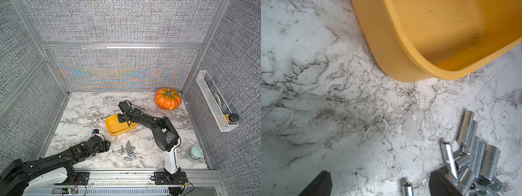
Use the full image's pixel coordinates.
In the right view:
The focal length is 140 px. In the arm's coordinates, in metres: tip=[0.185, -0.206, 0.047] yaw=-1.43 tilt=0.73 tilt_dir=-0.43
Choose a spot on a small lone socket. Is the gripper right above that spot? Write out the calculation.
Small lone socket: pixel (408, 191)
Going straight down, the gripper lands at: (360, 161)
Error right in the image ≈ 0.049 m
Error up in the image ≈ -0.031 m
Image right, in the arm's axes = (cos(yaw), sin(yaw)) = (cos(-1.43), sin(-1.43)) = (0.140, -0.990)
Image up, in the arm's axes = (-sin(yaw), cos(yaw)) = (0.990, 0.140)
Move = error right × image right + error up × image up = 0.049 × (0.140, -0.990) + (-0.031) × (0.990, 0.140) = (-0.024, -0.053) m
New position = tip + move = (0.185, -0.206) + (-0.024, -0.053) = (0.161, -0.259) m
Length of the move = √((-0.024)² + (-0.053)²) = 0.058 m
Lined up (within 0.02 m)? 0.058 ≥ 0.02, so no
